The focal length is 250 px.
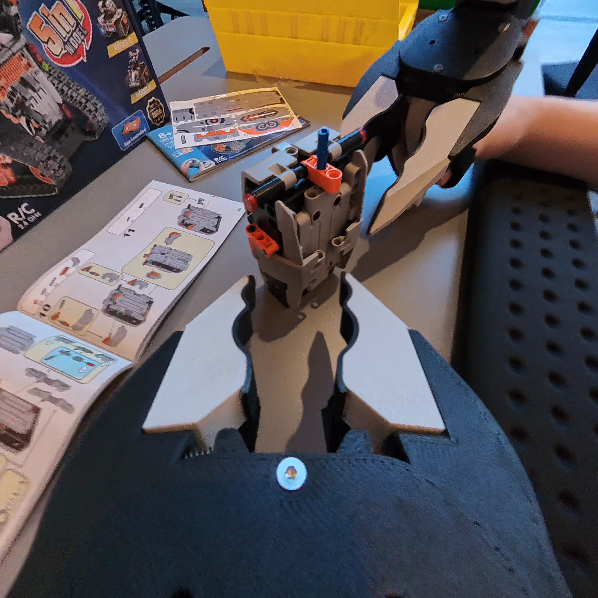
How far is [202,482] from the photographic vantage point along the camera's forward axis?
1.93 inches

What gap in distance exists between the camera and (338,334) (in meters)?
0.198

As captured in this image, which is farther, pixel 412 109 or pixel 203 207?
pixel 203 207

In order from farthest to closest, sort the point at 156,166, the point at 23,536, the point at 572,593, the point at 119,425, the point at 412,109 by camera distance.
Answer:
1. the point at 156,166
2. the point at 412,109
3. the point at 23,536
4. the point at 572,593
5. the point at 119,425

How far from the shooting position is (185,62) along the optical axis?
18.26 inches

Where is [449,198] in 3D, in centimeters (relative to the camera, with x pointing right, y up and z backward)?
(16.2, 10.9, -27.0)

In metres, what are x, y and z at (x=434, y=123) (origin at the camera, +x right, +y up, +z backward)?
(0.090, 0.116, -0.166)

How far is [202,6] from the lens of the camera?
2914mm

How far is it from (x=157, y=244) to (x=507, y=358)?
30.1cm

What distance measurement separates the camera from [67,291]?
0.213m

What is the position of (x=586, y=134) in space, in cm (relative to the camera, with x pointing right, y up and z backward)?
(25.7, 14.7, -22.3)

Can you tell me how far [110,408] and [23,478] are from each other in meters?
0.157

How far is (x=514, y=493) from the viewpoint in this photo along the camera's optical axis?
5.0 cm

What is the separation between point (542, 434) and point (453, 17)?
27.5cm

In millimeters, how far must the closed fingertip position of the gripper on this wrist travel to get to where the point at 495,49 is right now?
191

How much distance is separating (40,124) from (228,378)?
0.333 m

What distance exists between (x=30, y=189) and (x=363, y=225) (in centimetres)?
33.2

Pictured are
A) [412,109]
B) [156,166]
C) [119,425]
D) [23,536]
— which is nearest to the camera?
[119,425]

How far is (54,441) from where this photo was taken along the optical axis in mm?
152

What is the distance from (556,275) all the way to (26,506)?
0.384m

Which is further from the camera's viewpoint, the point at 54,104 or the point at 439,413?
the point at 54,104

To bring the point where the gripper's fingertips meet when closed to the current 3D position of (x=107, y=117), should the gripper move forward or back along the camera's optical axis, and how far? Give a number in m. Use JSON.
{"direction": "forward", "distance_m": 0.133}

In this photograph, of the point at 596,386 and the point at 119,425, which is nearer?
the point at 119,425

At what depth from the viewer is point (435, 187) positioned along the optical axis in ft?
0.915

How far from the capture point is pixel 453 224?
0.251m

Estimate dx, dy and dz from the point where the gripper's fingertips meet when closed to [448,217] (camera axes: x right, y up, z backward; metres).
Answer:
(0.153, 0.068, -0.103)

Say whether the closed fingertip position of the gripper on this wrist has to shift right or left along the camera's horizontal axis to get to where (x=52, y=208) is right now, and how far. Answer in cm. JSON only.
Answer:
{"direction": "left", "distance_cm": 26.5}
